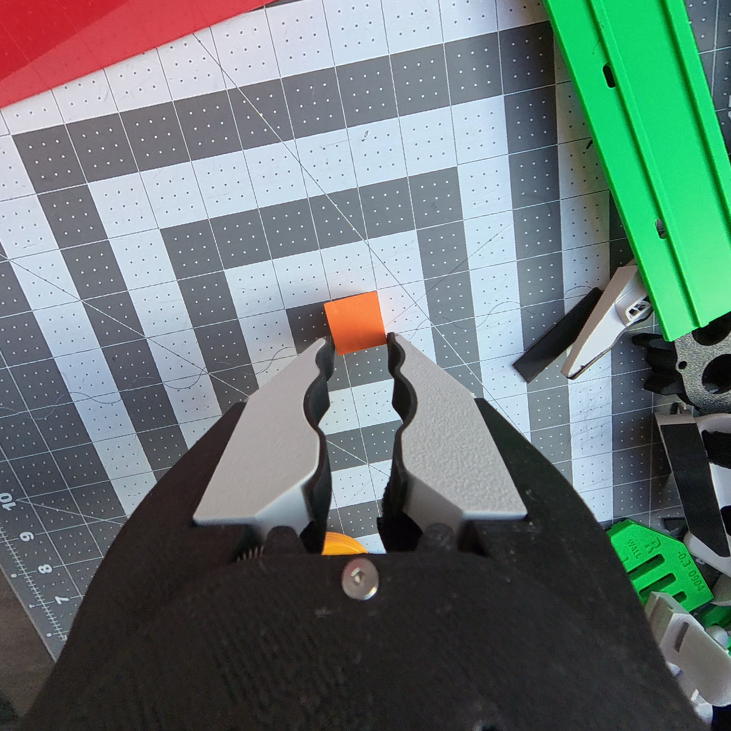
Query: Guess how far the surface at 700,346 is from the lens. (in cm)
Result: The depth is 16.2 cm.
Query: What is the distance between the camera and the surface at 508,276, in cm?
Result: It's roughly 16.8 cm from the lens.
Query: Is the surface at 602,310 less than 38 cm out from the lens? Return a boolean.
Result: true
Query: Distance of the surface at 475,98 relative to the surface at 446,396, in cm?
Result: Straight line: 14.9 cm.
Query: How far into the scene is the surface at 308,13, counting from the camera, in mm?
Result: Somewhere near 136 mm.
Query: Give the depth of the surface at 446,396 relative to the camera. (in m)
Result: The depth is 0.096 m.
